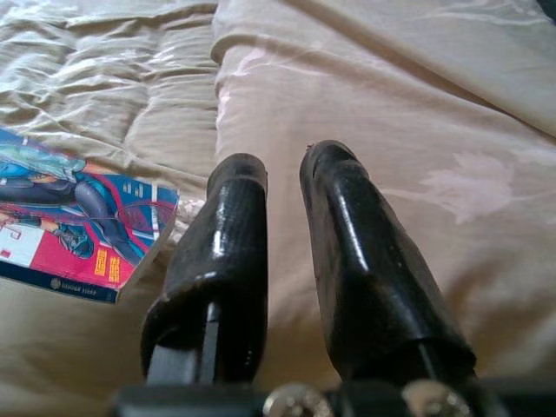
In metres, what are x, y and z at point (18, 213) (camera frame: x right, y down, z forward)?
(-0.188, 0.008, 0.249)

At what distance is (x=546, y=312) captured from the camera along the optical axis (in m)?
0.198

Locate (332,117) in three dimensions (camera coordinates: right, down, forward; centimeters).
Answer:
(4.3, -6.8, 27.9)

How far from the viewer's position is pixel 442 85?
0.944 ft

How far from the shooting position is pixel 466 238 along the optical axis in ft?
0.707

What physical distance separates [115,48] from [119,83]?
103 mm

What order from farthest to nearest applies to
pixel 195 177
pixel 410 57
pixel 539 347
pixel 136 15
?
pixel 136 15 → pixel 195 177 → pixel 410 57 → pixel 539 347

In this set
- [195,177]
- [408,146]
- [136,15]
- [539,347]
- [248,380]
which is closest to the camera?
[248,380]

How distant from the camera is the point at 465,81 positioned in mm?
283

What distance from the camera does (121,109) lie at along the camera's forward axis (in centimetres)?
47.2

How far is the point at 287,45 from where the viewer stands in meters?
0.346

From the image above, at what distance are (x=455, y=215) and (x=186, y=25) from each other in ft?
1.819

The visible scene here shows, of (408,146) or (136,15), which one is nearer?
(408,146)

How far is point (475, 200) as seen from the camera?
0.746 feet

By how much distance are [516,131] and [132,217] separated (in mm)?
313

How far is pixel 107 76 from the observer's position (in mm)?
512

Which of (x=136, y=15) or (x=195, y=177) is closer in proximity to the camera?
(x=195, y=177)

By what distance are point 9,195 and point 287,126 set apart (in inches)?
8.61

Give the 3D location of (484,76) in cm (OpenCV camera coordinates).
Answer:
(17.0, -10.3, 28.5)

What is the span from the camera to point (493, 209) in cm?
22.2

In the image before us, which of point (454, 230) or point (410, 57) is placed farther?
point (410, 57)

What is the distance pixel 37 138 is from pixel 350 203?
0.485m

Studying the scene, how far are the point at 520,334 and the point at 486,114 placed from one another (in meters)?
0.160
